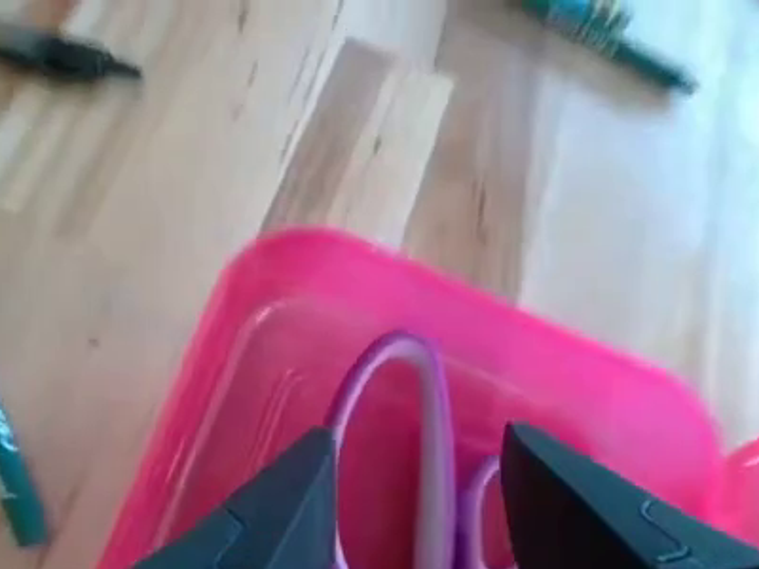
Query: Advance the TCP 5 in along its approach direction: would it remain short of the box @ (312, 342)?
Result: No.
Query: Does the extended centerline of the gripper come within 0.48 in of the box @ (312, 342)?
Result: No.
